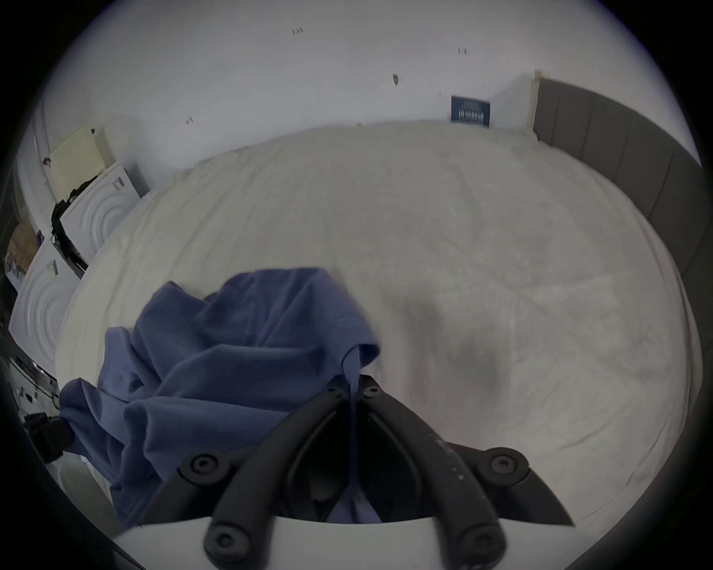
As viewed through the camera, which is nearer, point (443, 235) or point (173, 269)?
point (443, 235)

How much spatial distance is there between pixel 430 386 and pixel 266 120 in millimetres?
1070

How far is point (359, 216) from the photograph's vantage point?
0.253 metres

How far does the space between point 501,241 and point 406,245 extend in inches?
4.42

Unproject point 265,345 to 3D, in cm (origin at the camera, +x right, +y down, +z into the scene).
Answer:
(-7.2, 4.7, 15.2)

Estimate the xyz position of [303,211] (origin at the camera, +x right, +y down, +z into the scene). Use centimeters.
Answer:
(-7.4, -10.4, 27.8)

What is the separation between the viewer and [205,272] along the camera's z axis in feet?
0.773

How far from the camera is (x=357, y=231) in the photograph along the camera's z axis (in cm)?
23.6

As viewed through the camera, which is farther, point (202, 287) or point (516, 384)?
point (202, 287)

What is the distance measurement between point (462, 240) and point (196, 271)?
34.2cm

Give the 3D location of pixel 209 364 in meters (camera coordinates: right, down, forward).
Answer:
(-0.111, 0.059, 0.127)

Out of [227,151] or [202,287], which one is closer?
[202,287]

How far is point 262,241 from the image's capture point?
0.829ft

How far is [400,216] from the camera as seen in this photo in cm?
24.3

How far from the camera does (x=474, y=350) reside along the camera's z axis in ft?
0.472

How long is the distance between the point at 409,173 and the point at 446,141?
9.98 inches

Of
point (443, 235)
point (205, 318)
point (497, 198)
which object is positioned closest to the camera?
point (205, 318)

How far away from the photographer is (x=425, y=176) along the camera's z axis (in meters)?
0.298

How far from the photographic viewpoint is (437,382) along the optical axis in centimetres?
13.7

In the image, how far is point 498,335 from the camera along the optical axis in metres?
0.146

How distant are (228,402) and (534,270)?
30.8cm

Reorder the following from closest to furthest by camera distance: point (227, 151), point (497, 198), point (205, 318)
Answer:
point (205, 318)
point (497, 198)
point (227, 151)

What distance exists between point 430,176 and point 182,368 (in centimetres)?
39.4
